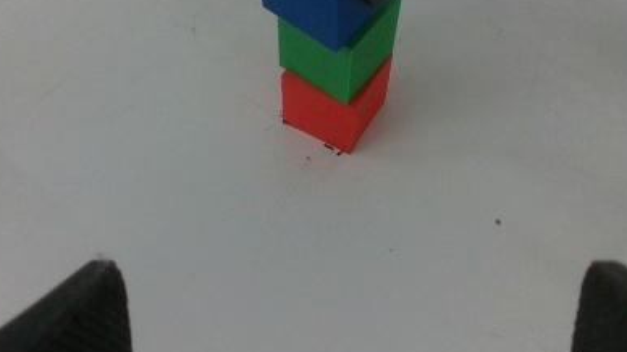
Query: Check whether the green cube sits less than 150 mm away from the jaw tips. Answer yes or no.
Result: no
